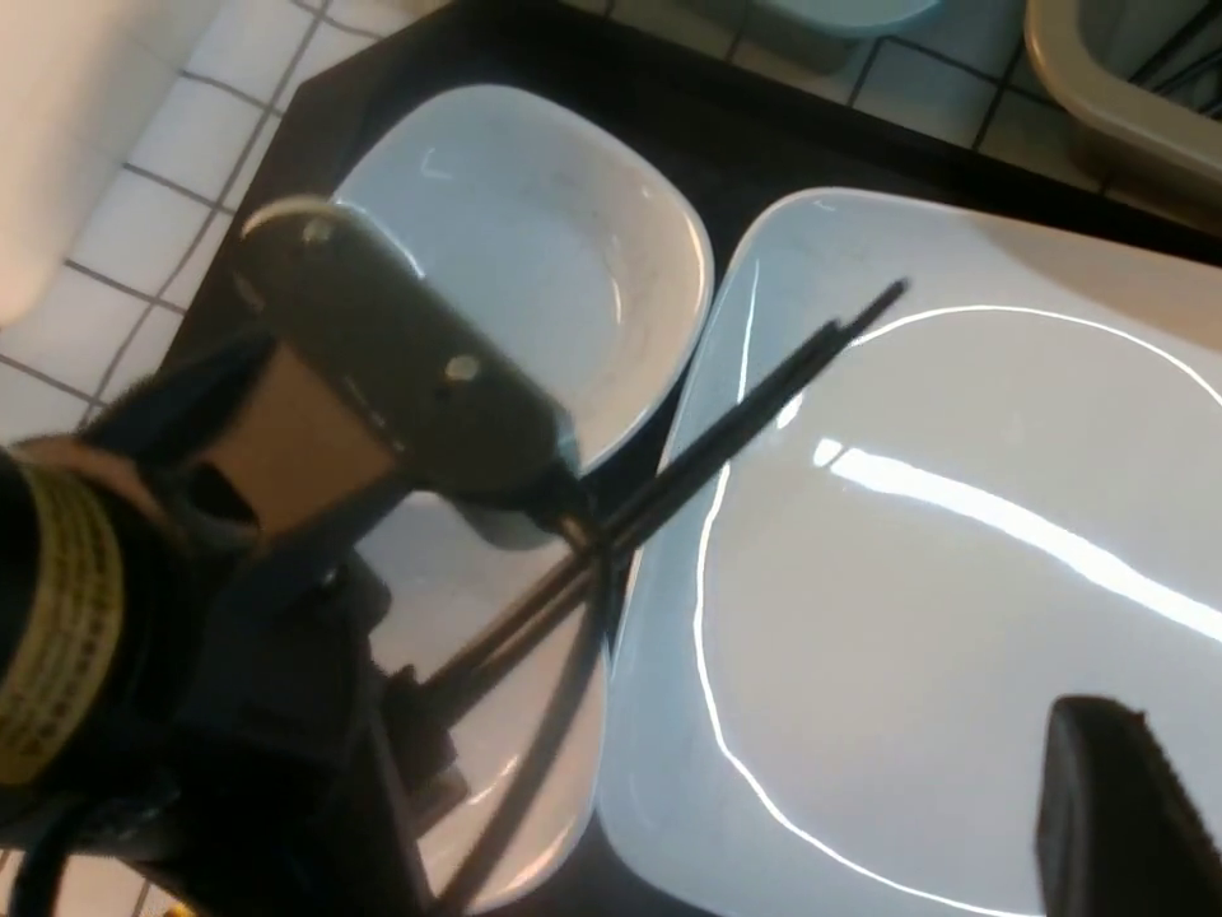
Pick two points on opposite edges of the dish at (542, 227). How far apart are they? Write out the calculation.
Physical size ~ 12.3 cm
Edges: (423, 105), (675, 379)
Size in pixels = sqrt((675 - 423)**2 + (379 - 105)**2) = 372 px
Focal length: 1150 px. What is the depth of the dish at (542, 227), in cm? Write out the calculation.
Distance = focal length * physical size / size in pixels = 1150 * 12.3 / 372 = 38.0 cm
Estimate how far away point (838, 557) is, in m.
0.38
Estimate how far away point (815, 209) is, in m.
0.38
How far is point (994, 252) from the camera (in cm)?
39.3
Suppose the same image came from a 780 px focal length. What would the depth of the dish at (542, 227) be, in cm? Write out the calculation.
Distance = focal length * physical size / size in pixels = 780 * 12.3 / 372 = 25.8 cm
